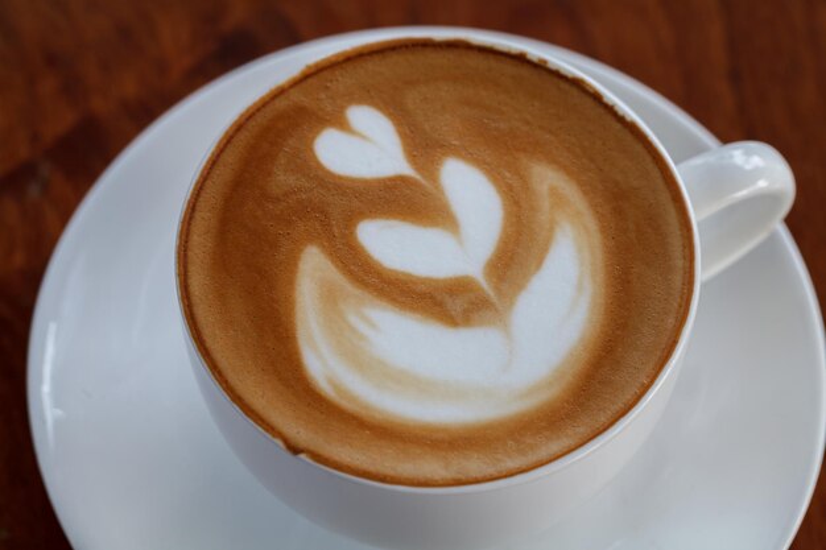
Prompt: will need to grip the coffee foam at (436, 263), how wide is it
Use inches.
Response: 3.4 inches or so.

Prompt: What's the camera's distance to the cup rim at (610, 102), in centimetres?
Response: The camera is 28.2 centimetres from the cup rim at (610, 102).

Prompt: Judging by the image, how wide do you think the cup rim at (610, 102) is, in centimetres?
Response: About 9.3 centimetres.

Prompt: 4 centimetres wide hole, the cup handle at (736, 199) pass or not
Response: yes

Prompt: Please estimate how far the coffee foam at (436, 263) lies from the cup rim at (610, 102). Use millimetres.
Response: They're about 45 millimetres apart.

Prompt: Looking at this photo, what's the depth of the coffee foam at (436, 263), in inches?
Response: 10.6 inches or so.

